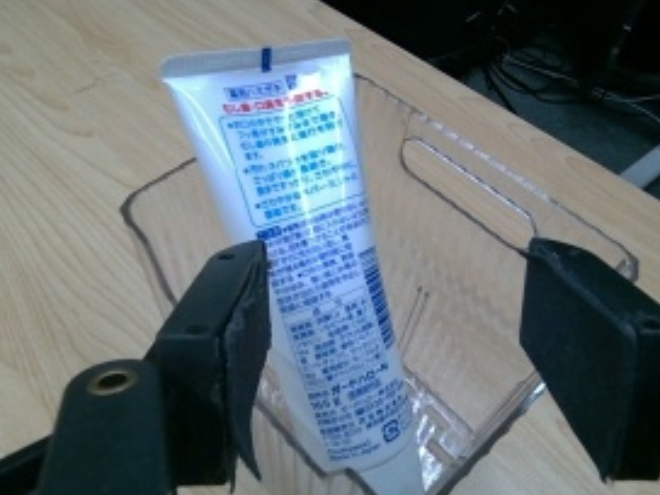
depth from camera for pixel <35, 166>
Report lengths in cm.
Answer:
30.0 cm
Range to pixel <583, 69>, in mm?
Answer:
1576 mm
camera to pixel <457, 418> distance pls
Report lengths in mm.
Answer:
219 mm
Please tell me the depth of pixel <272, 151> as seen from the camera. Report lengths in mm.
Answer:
148 mm
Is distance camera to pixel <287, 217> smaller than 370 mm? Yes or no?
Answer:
yes
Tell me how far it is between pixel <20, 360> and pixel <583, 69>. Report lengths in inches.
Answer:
68.3 in
